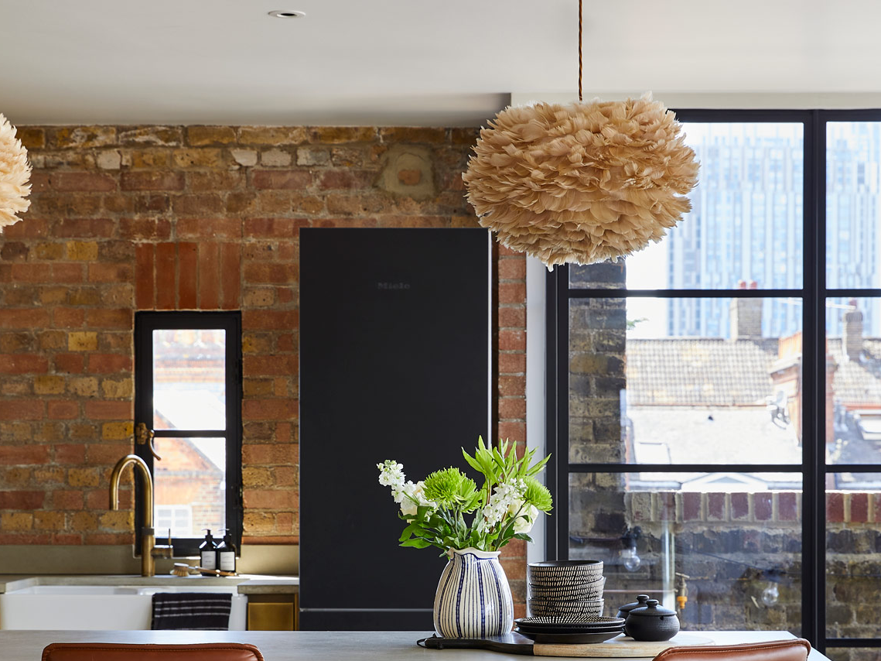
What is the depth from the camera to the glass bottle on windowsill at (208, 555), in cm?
547.7
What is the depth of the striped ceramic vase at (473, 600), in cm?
314.1
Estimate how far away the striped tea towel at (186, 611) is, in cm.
498.0
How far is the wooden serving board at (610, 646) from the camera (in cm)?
291.0
